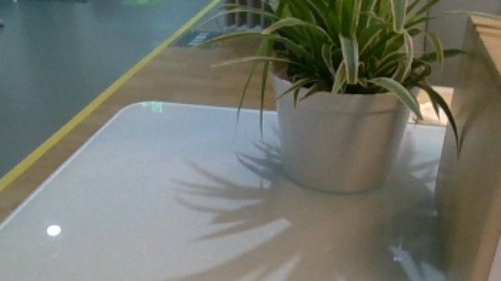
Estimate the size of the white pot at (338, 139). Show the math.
Actual span ~ 13.5 cm
Edges: (279, 131), (397, 148)
Span in the image = sqrt((397 - 279)**2 + (148 - 131)**2) = 119 px
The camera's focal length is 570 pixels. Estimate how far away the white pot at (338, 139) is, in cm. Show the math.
Depth = focal length * actual span / span in the image = 570 * 13.5 / 119 = 64.7 cm
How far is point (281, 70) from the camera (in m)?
0.629
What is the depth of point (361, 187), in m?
0.671
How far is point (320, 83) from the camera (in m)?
0.594
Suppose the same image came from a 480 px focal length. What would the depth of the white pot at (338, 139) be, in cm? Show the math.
Depth = focal length * actual span / span in the image = 480 * 13.5 / 119 = 54.5 cm
